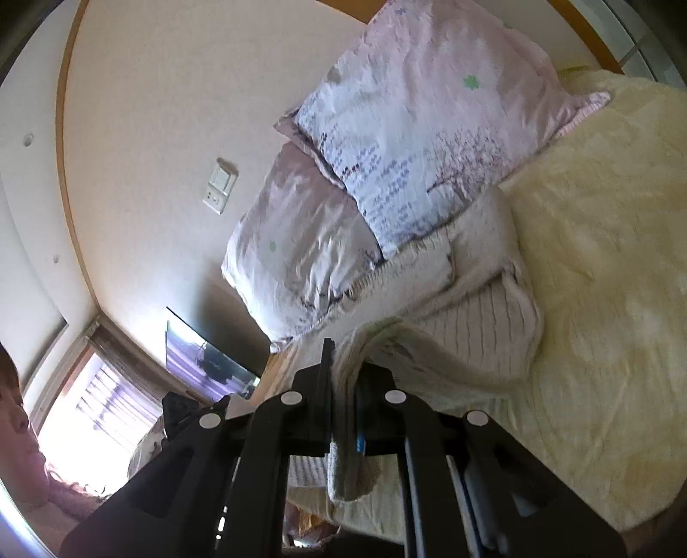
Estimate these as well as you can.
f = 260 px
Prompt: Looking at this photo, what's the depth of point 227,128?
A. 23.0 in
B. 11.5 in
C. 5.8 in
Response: A.

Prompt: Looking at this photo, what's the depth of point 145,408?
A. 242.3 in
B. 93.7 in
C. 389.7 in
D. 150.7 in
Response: B.

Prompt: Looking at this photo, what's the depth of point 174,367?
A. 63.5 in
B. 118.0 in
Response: A.

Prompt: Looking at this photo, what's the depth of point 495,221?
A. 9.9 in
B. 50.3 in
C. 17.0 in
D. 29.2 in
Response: A.

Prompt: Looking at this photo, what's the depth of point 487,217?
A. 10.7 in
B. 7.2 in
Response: A.

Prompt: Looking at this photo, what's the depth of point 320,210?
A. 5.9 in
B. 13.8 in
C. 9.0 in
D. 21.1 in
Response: D.

